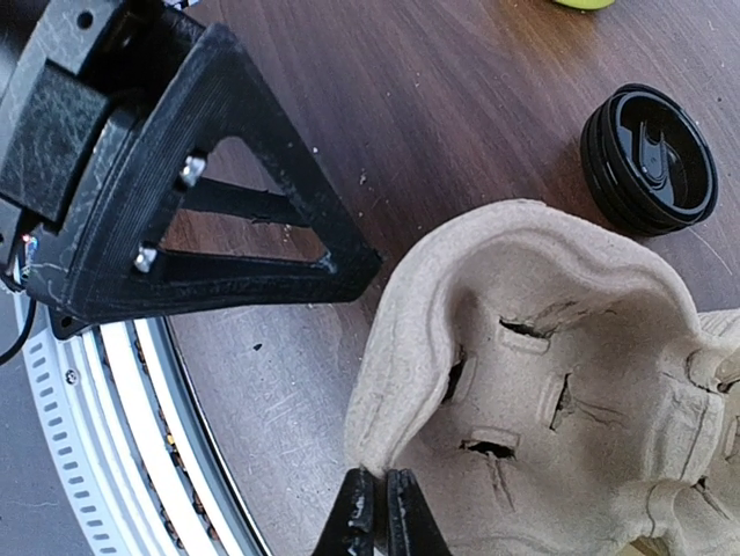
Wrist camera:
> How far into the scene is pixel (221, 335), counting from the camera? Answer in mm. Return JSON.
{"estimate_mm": 212}
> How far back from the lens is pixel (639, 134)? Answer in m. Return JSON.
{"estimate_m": 0.186}
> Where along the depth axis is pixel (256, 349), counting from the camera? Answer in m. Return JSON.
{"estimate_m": 0.210}
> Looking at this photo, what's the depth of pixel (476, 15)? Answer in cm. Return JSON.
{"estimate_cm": 24.1}
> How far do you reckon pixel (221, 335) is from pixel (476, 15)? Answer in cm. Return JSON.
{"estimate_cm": 28.2}
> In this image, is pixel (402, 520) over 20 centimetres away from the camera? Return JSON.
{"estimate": false}
